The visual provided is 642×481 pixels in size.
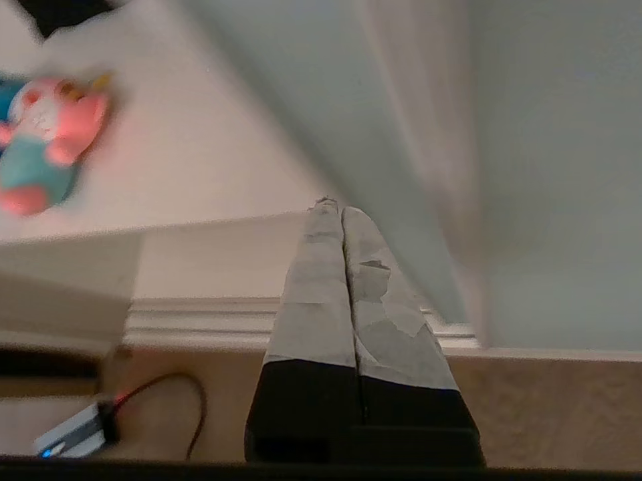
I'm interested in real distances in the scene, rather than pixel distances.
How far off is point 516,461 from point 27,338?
3.177 ft

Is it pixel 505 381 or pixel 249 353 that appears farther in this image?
pixel 249 353

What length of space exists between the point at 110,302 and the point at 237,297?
312 mm

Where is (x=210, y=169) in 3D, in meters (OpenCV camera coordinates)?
(-0.123, -0.079, 0.470)

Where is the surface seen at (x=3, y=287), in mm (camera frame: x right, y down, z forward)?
(-586, 87, 754)

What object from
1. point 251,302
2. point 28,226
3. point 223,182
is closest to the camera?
point 223,182

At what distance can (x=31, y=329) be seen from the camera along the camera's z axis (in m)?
0.808

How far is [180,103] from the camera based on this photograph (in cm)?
51.7

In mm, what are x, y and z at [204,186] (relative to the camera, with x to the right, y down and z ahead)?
(-129, -59, 466)

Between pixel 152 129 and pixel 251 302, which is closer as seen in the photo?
pixel 152 129

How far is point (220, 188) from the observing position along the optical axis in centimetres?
45.8

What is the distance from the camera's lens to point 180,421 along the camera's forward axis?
38.97 inches

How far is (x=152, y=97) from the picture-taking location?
0.537 meters

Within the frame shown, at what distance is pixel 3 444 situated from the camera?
113.3cm

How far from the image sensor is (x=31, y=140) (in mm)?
482

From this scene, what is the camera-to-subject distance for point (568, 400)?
2.548 ft

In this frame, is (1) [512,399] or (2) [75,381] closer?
(1) [512,399]

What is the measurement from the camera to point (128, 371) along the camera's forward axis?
108.1 cm

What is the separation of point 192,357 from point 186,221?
2.218 feet

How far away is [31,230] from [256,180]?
31.9 centimetres

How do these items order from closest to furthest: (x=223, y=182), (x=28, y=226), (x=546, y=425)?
(x=223, y=182) < (x=28, y=226) < (x=546, y=425)

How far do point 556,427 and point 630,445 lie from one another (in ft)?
0.353

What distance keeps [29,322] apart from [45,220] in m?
0.398
